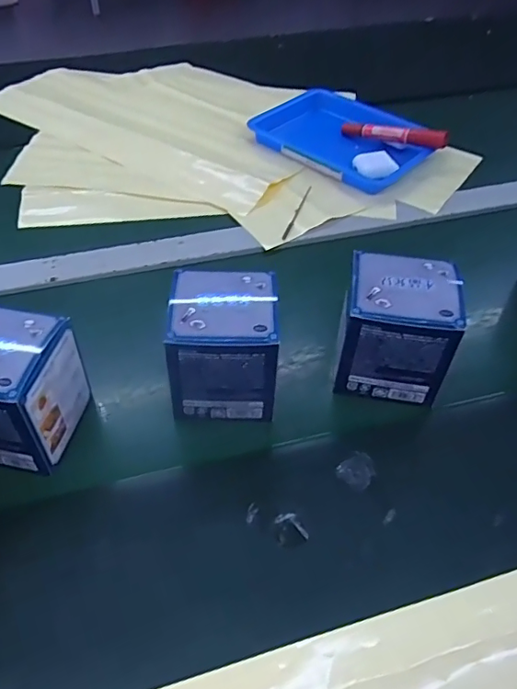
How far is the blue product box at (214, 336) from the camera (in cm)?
42.0
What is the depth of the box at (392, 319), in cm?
42.9
